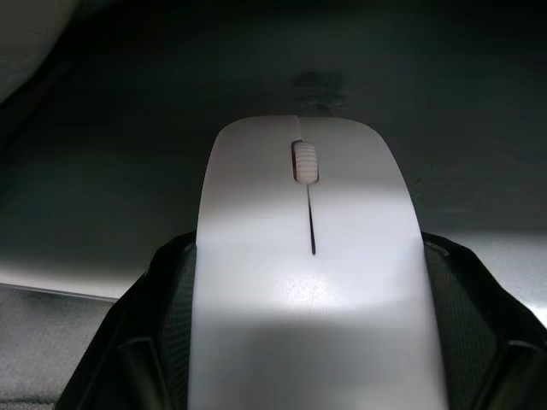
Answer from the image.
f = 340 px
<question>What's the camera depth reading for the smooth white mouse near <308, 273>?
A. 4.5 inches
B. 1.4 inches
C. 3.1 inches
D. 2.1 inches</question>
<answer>C. 3.1 inches</answer>
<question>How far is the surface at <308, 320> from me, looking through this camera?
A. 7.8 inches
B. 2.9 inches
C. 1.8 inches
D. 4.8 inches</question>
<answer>B. 2.9 inches</answer>
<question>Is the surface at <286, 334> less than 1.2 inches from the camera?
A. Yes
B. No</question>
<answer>B. No</answer>
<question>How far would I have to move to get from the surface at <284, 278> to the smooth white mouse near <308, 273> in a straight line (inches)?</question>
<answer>0.2 inches</answer>
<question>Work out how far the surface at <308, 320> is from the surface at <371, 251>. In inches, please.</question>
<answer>0.9 inches</answer>
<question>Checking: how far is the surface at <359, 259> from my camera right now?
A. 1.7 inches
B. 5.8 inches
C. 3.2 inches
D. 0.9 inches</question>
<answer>C. 3.2 inches</answer>
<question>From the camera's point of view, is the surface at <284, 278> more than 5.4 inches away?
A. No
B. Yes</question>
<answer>A. No</answer>
